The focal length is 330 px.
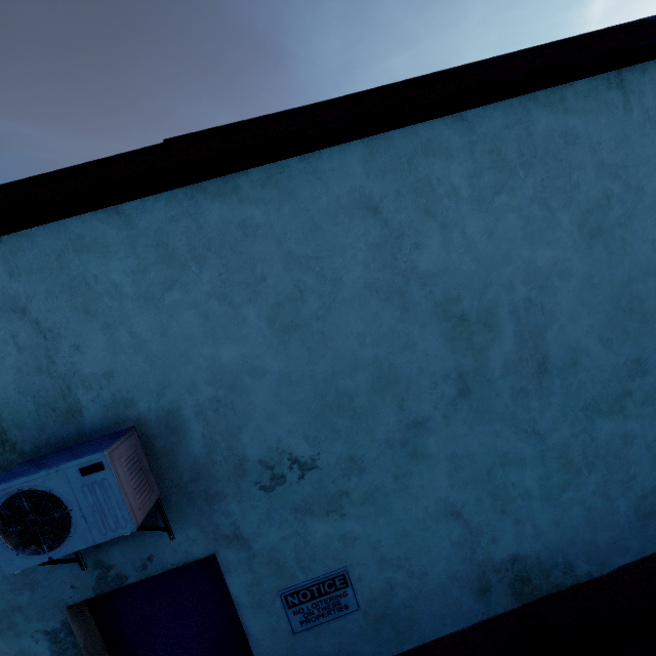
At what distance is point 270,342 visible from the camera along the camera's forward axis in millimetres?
2389

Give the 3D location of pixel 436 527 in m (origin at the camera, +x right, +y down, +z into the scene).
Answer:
(0.88, 1.62, 2.67)

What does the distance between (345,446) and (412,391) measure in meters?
0.67

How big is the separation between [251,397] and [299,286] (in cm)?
88

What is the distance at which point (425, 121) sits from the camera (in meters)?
2.36

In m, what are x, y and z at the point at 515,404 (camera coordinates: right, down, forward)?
(1.51, 0.61, 2.64)

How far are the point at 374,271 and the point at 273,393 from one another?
117 cm

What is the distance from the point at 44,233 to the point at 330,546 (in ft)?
10.00

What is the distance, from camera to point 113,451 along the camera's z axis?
2002 millimetres

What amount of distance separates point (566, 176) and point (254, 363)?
2.75 m

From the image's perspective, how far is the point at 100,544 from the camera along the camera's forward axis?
7.86 feet

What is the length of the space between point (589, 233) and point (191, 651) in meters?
4.69

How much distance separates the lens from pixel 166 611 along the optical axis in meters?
2.67

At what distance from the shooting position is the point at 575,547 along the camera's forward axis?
2.83 m

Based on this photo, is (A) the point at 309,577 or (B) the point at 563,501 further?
(B) the point at 563,501

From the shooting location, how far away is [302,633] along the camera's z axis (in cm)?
262

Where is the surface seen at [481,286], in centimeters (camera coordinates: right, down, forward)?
(118, -32, 252)

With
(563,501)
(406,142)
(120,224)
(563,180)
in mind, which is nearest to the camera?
(120,224)

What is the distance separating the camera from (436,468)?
103 inches

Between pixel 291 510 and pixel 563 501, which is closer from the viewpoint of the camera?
pixel 291 510

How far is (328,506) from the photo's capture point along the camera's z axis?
2555mm

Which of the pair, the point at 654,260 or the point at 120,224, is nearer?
the point at 120,224

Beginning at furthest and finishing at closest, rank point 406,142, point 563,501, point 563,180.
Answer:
point 563,501
point 563,180
point 406,142
